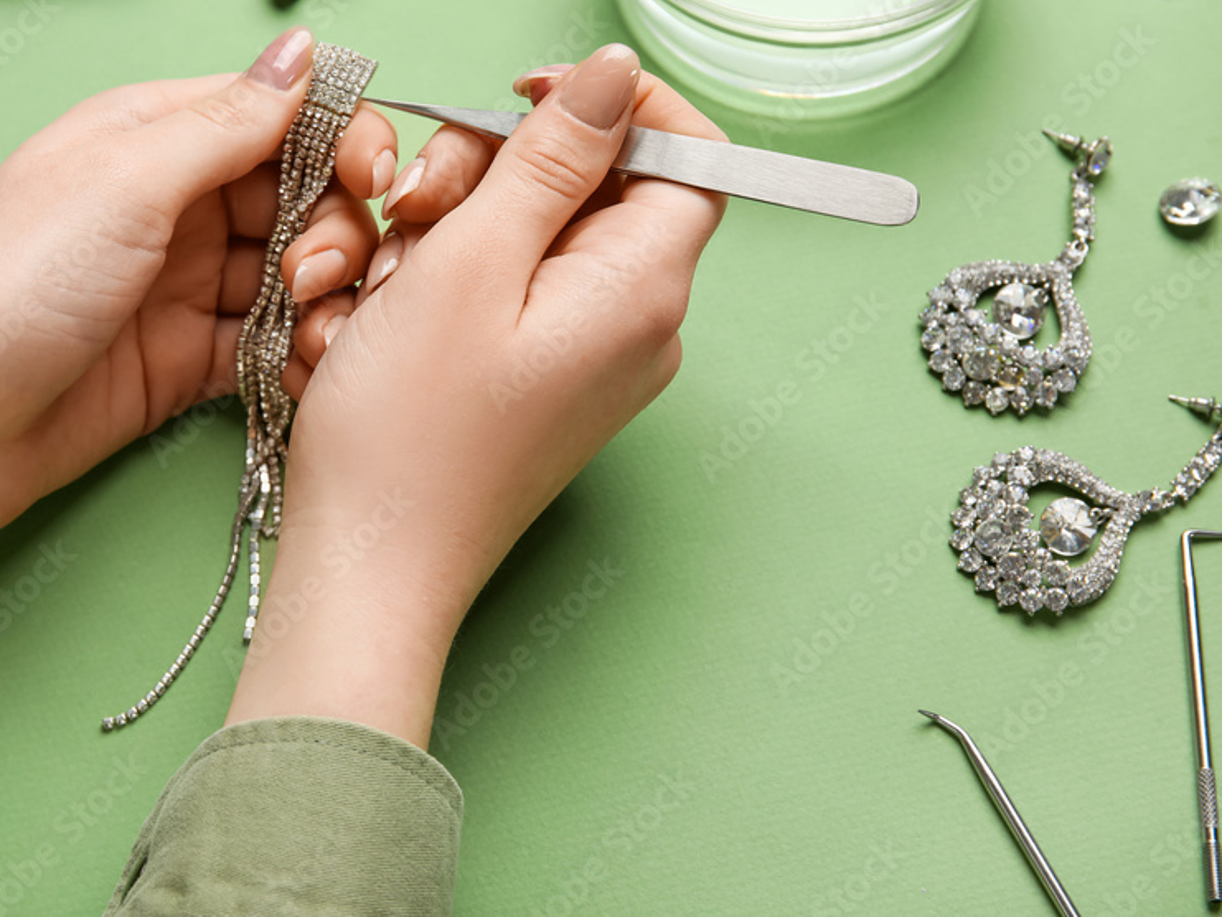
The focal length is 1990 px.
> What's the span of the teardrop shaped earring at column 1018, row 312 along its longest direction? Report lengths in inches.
2.6
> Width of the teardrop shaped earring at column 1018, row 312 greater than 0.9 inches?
yes
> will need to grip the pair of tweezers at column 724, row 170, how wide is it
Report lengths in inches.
0.4
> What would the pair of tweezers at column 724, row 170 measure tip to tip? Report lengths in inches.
4.4
